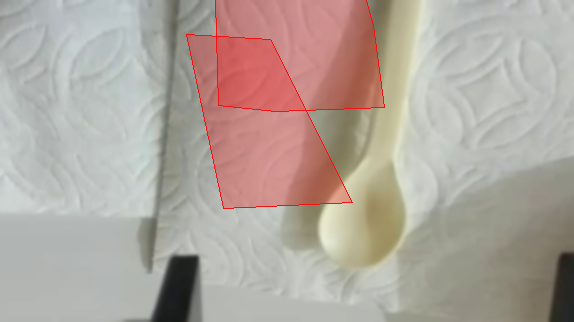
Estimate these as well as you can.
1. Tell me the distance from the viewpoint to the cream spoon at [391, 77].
Around 235 mm.
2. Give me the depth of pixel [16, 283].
It's about 297 mm away.
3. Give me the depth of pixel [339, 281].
Estimated at 293 mm.
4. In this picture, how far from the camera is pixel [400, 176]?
Approximately 263 mm.
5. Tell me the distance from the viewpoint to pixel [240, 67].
It's roughly 235 mm from the lens.
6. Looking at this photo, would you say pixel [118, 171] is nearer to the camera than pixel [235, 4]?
No.
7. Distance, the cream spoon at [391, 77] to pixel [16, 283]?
Straight line: 193 mm.
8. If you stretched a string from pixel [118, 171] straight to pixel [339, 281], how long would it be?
Roughly 108 mm.
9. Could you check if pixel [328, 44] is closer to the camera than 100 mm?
No.
